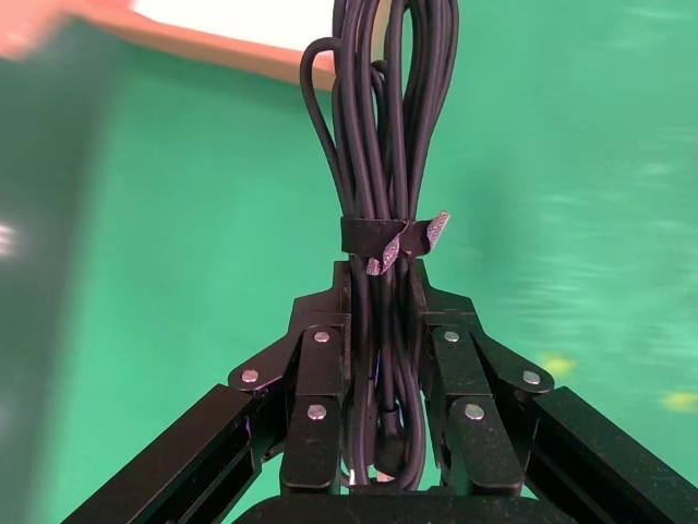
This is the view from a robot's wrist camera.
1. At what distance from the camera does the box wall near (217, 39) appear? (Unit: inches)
11.9 in
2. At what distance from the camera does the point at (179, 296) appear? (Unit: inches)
13.1 in
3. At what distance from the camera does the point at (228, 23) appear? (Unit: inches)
12.0 in
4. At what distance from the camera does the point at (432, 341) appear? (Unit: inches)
4.7 in
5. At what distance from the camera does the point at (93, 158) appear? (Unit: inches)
13.5 in
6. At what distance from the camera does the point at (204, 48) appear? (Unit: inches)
12.1 in
